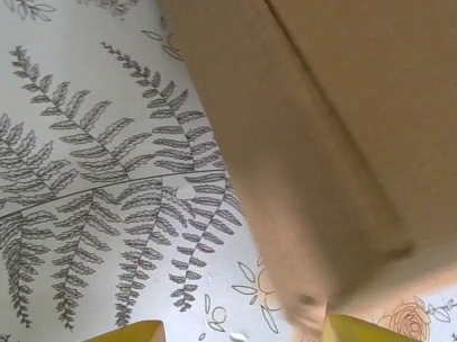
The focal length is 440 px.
<question>Seen from the camera, to align the gripper with the wallpaper seen at (x=56, y=207), should I move the gripper left or right?</question>
<answer>left</answer>
<question>After a horizontal flip of this frame, like a selfie preview, where would the cardboard seen at (x=379, y=150) appear: left or right?</question>
<answer>left</answer>
